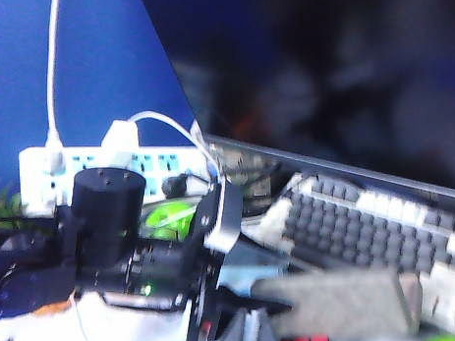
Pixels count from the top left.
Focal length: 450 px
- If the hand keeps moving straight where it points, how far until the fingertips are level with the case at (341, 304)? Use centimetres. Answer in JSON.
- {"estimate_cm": 22.0}
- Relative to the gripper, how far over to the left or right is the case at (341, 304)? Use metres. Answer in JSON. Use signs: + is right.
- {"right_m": 0.051}
